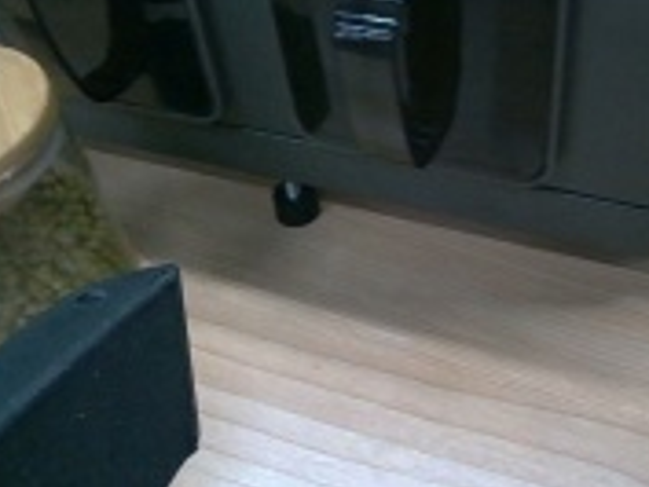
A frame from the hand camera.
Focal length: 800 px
**Tell me the distance from the viewpoint to the spot at (386, 382). Answer in centimeters. Digits only.**
24.2

**Depth estimate for the spot at (60, 448), please. Answer in centimeters. Digits only.**
7.2

**What is the distance between the camera and the spot at (588, 481) (centimeters)? Digits only.**
20.9

**Tell me by how much the spot at (295, 485) is farther from the camera than the spot at (122, 452). Answer in centimeters. Digits only.**
14.4

**Hey, which is nearer the camera, the spot at (423, 16) or the spot at (500, 324)?**
spot at (423, 16)

**Find the distance between the spot at (588, 481) and the spot at (500, 324). Answer in centimeters. Digits only.**
5.9

